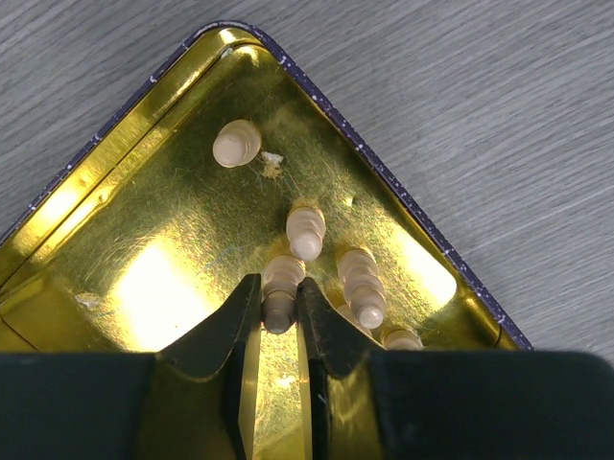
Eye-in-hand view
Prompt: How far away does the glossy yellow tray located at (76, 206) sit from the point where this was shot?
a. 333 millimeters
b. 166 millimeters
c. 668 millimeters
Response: b

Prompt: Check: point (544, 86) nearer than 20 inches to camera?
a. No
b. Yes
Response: b

